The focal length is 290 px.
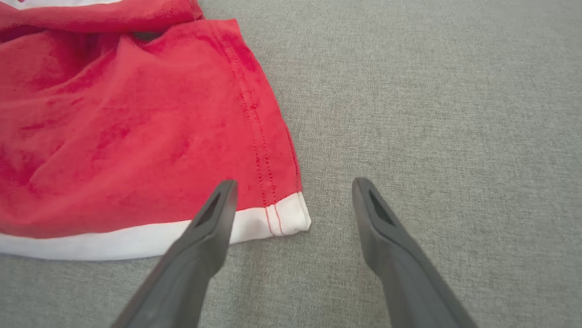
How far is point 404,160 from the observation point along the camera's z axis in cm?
14.3

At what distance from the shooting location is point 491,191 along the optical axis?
0.127 metres

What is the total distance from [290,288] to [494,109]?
0.477ft

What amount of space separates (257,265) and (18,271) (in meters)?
0.119

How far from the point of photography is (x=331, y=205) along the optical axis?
0.134m

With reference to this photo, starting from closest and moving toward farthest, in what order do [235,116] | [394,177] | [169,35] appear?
[394,177]
[235,116]
[169,35]

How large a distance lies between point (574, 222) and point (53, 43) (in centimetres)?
31.5

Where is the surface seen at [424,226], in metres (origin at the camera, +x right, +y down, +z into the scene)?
(0.059, 0.027, 0.122)

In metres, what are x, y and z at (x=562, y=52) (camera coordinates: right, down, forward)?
(0.185, -0.076, 0.185)

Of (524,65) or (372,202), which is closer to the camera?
(372,202)

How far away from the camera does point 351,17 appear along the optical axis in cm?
23.3

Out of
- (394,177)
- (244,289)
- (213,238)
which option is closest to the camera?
(213,238)

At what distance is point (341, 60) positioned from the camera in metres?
0.196

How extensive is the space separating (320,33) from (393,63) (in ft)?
0.208

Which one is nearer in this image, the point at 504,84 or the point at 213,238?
the point at 213,238

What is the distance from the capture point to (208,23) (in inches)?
7.89

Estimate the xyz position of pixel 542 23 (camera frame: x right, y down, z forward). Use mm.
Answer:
(196, -110, 214)

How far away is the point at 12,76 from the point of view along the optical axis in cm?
18.6

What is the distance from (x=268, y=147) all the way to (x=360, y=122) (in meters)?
0.053

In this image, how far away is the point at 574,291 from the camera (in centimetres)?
9.9

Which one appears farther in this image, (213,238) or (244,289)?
(244,289)

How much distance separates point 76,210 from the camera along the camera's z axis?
0.139m

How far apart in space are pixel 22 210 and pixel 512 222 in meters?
0.233
